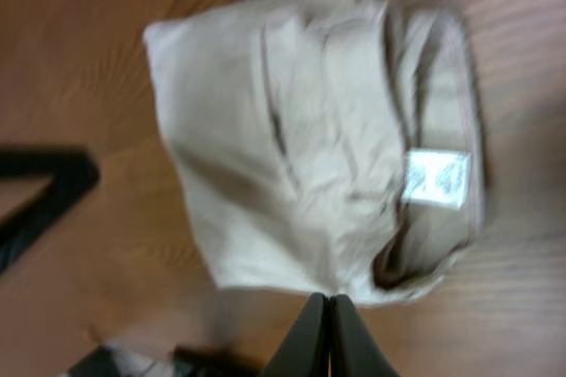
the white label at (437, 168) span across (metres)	0.041
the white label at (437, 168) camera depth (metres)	0.237
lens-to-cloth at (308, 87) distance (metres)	0.261
